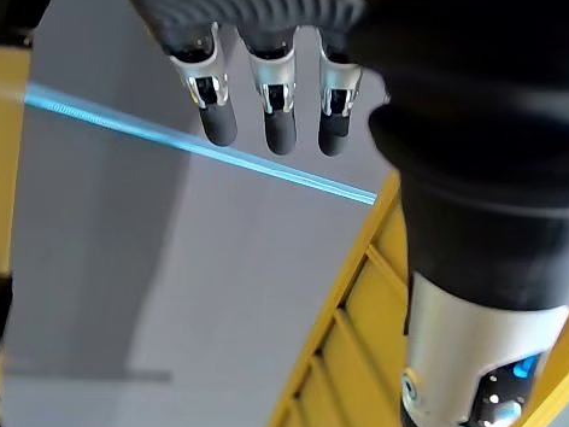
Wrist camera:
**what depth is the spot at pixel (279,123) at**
About 0.160 m

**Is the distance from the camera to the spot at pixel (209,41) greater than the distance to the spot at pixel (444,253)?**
Yep

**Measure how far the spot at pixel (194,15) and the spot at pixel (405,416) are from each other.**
About 0.105 m

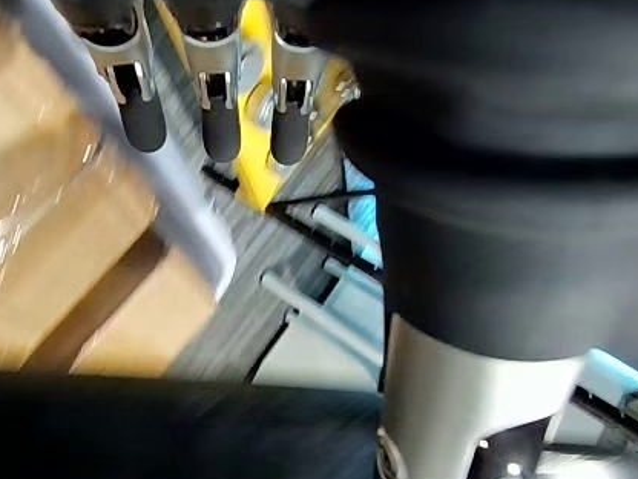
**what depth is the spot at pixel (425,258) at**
About 0.068 m

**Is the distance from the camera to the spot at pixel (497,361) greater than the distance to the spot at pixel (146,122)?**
Nope

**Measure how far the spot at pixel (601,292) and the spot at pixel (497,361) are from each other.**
About 0.017 m

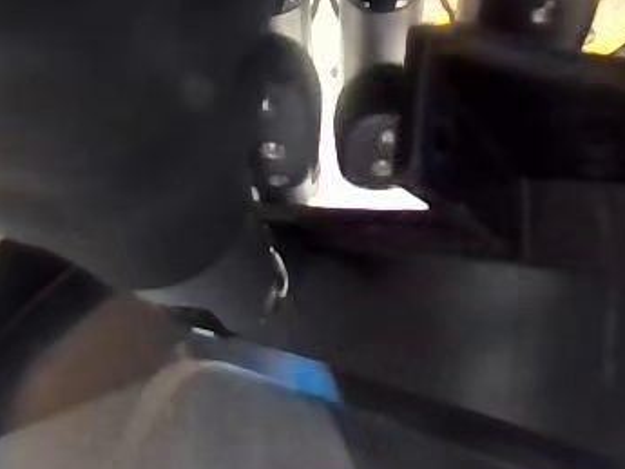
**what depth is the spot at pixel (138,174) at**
About 0.066 m

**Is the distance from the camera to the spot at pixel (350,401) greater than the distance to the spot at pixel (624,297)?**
Yep

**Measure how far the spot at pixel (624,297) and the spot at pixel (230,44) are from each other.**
About 0.085 m

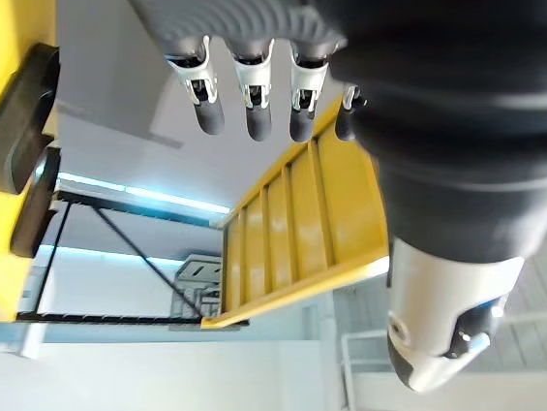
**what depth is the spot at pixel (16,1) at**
About 0.403 m

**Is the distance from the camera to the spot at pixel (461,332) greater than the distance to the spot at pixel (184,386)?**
Nope

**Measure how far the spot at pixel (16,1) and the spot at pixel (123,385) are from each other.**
About 2.176 m

